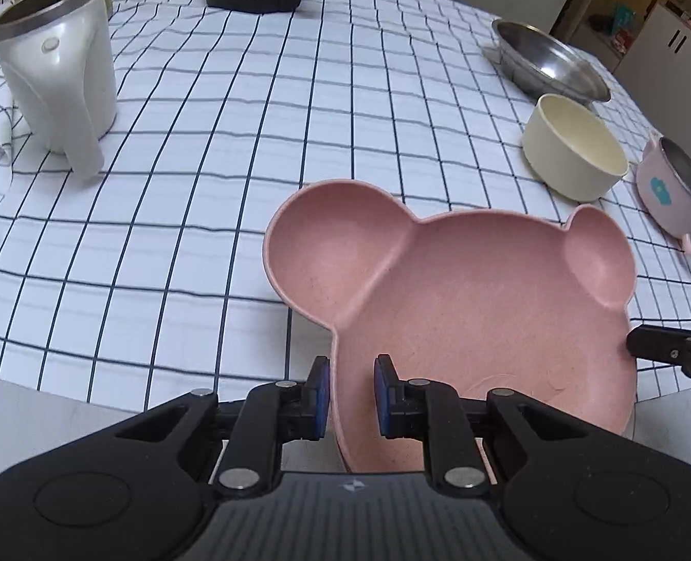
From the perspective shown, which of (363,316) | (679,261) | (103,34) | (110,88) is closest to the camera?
(363,316)

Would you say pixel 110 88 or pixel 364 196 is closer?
pixel 364 196

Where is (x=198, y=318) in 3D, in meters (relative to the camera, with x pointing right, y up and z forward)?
(-0.087, -0.022, 0.215)

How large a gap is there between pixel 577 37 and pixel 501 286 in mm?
3401

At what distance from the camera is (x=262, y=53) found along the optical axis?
0.357 metres

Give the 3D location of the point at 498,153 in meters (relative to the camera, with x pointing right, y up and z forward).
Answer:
(0.150, 0.124, 0.343)

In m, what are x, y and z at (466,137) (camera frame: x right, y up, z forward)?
(0.117, 0.139, 0.344)

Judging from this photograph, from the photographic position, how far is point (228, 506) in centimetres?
5.3

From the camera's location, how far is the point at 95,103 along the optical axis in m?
0.233

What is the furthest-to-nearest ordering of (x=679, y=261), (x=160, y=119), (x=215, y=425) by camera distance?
(x=679, y=261) > (x=160, y=119) > (x=215, y=425)

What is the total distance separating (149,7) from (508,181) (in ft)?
1.729

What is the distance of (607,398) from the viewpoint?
0.189 m

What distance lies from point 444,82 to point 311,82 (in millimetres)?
158

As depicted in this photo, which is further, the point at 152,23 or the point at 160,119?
the point at 152,23

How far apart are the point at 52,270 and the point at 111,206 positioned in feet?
0.211

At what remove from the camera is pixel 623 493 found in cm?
4.6

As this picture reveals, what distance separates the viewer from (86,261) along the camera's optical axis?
217mm

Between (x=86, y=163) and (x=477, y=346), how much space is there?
28.7 centimetres

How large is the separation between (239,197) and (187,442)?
0.216 m

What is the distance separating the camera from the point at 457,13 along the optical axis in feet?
1.739

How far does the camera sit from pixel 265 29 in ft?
1.267

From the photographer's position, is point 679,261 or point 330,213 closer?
point 330,213

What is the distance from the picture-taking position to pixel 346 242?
0.617ft
